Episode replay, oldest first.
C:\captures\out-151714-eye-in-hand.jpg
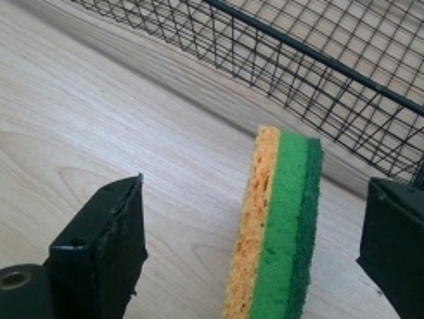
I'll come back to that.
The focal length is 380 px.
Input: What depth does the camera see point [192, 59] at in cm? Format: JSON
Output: {"answer_cm": 26.1}
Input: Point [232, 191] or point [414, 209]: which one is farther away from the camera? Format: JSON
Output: {"answer": "point [232, 191]"}
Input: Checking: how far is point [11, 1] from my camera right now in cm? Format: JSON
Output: {"answer_cm": 28.3}
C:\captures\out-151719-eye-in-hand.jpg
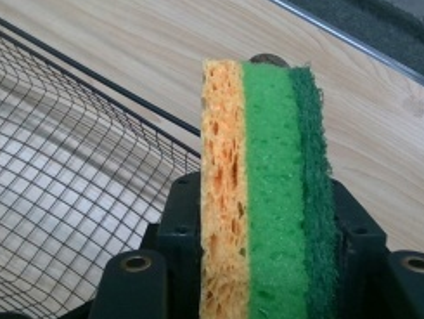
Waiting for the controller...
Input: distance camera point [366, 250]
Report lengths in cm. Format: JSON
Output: {"answer_cm": 7.5}
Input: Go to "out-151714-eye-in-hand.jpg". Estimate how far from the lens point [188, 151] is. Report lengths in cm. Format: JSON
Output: {"answer_cm": 23.9}
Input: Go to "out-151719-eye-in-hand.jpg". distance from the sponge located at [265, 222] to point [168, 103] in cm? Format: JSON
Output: {"answer_cm": 28.5}
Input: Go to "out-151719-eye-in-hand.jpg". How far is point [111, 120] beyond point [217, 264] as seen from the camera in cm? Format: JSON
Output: {"answer_cm": 26.2}
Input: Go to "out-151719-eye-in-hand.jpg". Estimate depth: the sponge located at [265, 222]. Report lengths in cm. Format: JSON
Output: {"answer_cm": 7.4}
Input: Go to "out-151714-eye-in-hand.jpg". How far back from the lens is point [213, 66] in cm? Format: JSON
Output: {"answer_cm": 25.9}
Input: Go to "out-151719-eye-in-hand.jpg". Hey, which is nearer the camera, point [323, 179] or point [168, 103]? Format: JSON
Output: {"answer": "point [323, 179]"}
